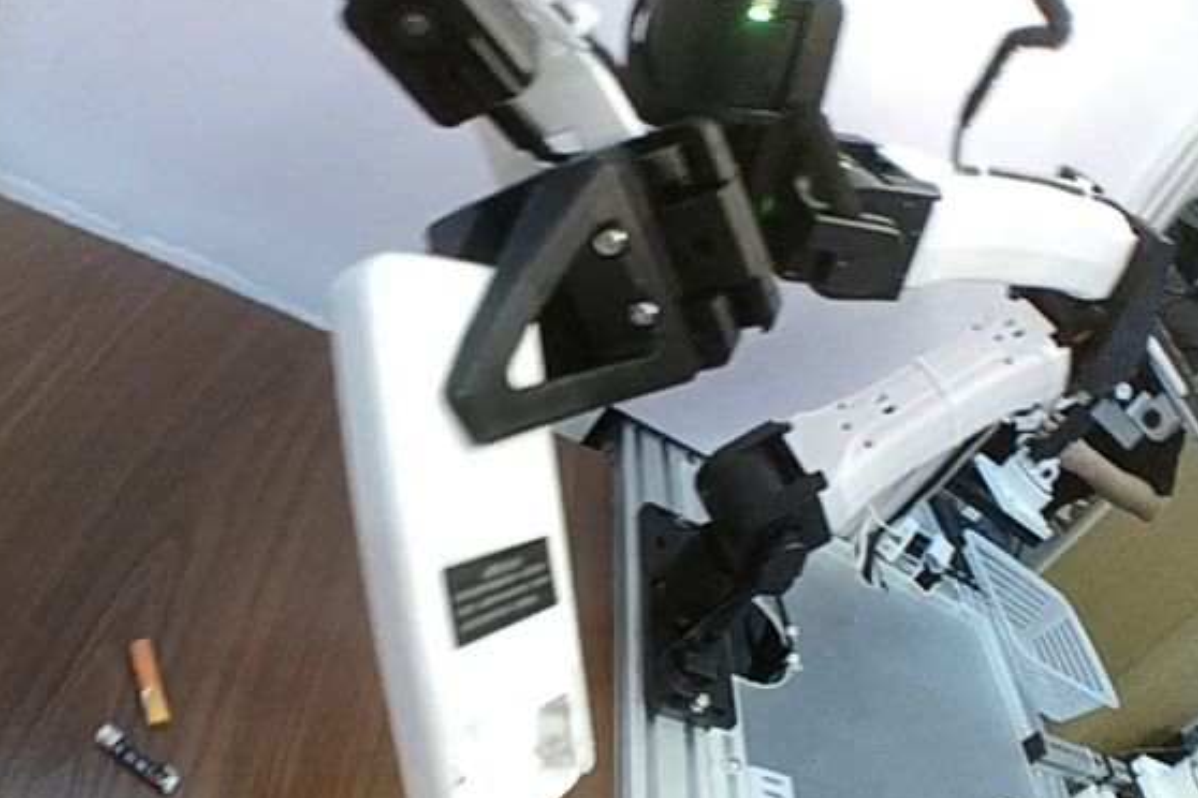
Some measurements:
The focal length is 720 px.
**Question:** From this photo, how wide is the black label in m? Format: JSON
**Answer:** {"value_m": 0.017}

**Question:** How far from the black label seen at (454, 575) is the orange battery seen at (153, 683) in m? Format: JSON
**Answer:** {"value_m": 0.232}

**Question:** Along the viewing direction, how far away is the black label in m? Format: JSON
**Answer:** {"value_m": 0.144}

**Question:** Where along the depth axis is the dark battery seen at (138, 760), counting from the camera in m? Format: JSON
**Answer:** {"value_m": 0.265}

